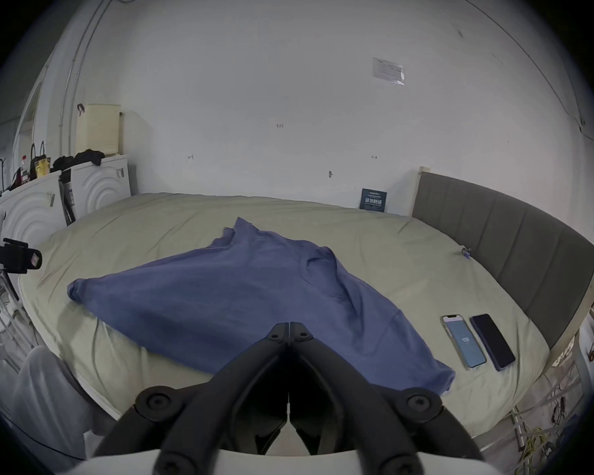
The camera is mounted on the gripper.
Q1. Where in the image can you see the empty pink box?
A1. not found

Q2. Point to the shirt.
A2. x=247, y=300

